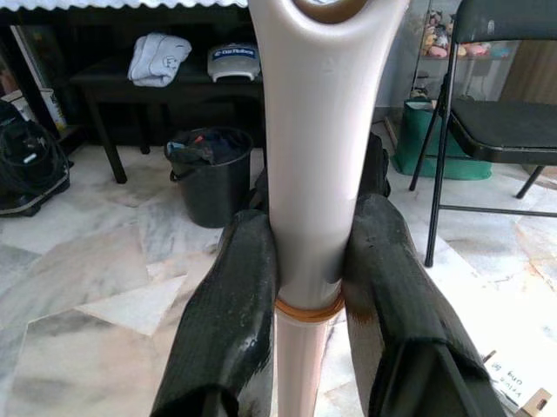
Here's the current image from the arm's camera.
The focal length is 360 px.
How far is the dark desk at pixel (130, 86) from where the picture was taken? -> 110.9 centimeters
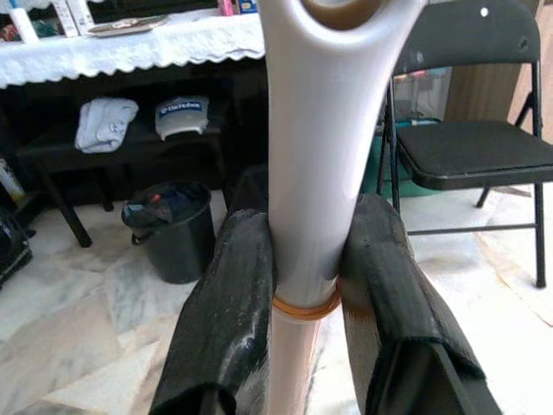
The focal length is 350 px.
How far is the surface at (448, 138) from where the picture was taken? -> 96.3 centimeters
